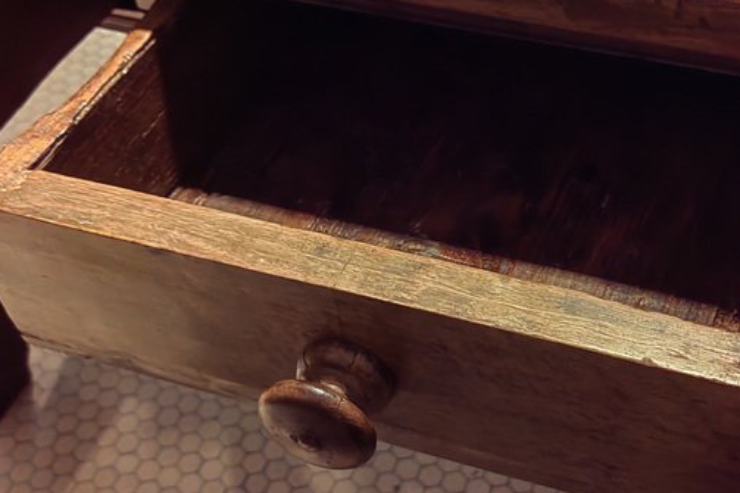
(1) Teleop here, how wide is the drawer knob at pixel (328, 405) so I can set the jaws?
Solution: 5 cm.
